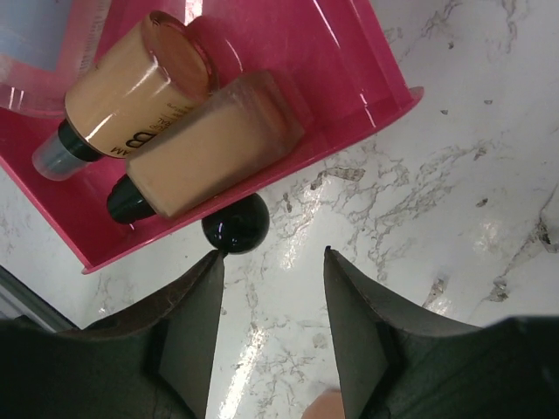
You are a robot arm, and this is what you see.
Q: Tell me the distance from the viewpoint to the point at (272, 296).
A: 28.2 centimeters
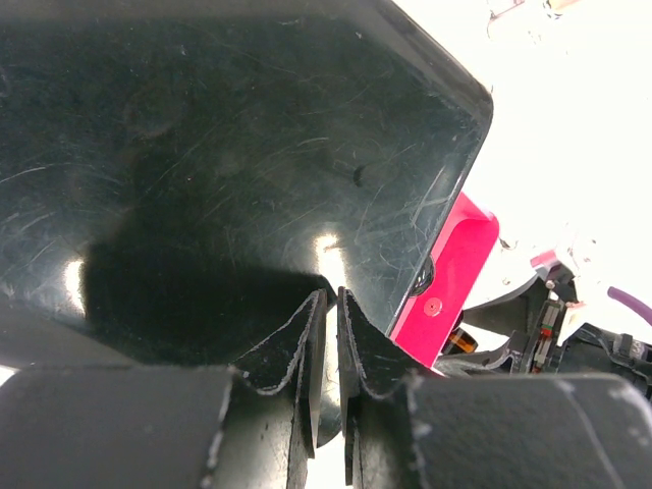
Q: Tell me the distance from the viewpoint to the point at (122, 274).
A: 13.2 centimeters
